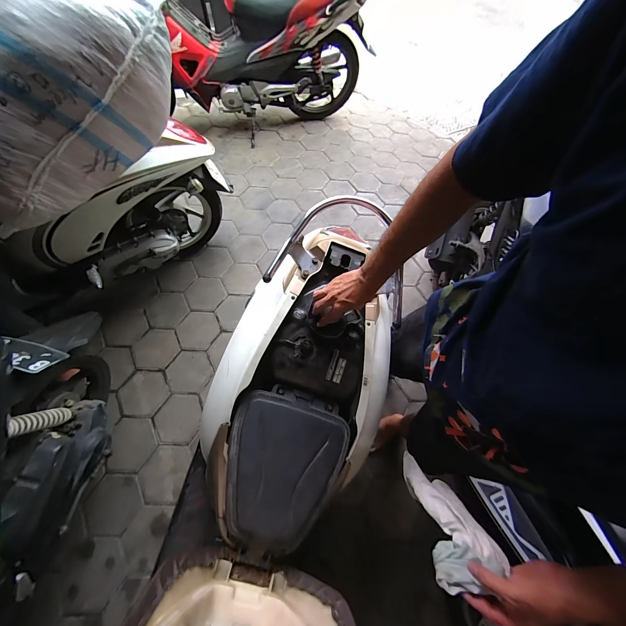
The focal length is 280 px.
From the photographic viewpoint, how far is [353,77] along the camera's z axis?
2162mm

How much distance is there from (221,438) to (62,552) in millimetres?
997

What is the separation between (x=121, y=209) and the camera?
3.338 feet

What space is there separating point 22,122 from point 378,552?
1.566 meters

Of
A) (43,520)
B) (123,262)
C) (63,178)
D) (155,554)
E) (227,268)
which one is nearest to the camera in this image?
(63,178)

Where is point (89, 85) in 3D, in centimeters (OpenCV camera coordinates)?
(-46.4, -47.2, 59.0)

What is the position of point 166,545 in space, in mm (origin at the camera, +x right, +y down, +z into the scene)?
(-395, 629, 768)

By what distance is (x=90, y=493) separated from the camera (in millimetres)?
1086

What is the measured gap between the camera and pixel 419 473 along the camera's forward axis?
68.9 cm

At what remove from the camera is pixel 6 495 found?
69.9 centimetres

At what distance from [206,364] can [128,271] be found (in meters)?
0.537

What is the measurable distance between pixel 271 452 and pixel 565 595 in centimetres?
46.4

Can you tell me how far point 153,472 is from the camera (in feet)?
3.665

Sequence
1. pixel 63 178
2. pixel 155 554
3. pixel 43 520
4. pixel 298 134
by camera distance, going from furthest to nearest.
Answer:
1. pixel 298 134
2. pixel 155 554
3. pixel 43 520
4. pixel 63 178

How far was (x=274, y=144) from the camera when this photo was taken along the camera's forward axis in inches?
81.19

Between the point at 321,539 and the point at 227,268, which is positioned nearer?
the point at 321,539

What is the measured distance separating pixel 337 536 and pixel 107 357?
1219 millimetres

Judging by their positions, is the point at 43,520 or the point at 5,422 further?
the point at 43,520

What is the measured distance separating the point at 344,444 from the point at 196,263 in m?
1.288

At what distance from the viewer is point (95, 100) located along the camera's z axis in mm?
603

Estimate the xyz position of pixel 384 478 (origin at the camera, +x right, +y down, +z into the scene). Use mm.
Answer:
(281, 649, 1112)

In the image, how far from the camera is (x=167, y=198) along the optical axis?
1.252m
